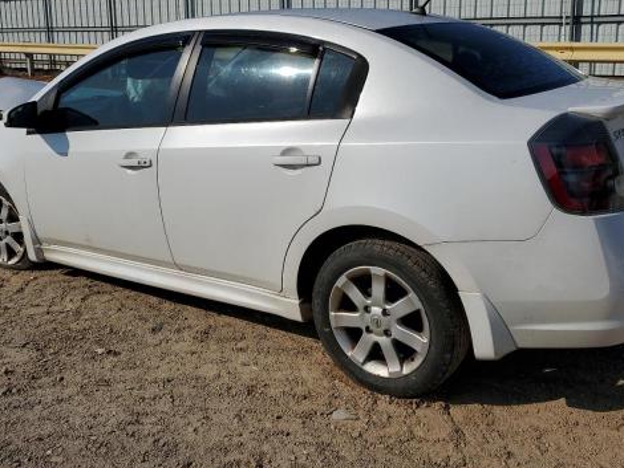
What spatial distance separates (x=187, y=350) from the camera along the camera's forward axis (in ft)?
13.0

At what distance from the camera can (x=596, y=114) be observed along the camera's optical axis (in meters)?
2.89

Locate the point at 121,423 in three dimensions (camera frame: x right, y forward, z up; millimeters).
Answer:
(-801, 3252, -797)

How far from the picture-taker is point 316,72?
3504 mm

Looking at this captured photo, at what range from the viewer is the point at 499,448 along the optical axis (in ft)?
9.85

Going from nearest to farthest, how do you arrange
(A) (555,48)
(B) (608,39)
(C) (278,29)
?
(C) (278,29) < (A) (555,48) < (B) (608,39)

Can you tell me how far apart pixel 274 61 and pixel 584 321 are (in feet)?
6.05

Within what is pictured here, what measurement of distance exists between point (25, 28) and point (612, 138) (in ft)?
85.9

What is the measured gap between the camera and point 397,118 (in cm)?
320

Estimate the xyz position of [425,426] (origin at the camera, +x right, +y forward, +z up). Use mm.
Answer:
(465, 3168, -787)

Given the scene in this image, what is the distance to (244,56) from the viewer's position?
378 centimetres

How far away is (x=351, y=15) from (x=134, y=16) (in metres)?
19.6

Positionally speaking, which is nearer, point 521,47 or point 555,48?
point 521,47

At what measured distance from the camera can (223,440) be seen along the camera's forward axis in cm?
311

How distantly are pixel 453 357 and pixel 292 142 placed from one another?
117cm

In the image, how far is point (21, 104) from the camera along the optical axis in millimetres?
4938

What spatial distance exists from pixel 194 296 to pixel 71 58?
20.0 meters

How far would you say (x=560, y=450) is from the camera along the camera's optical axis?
9.76 feet

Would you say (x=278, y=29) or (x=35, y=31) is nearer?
(x=278, y=29)

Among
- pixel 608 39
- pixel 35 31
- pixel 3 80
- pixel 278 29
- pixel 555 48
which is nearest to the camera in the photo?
pixel 278 29

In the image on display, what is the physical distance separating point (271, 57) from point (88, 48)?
49.4 ft

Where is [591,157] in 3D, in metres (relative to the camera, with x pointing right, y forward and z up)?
(1.05, 2.85, 0.29)

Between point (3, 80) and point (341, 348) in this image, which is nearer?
point (341, 348)
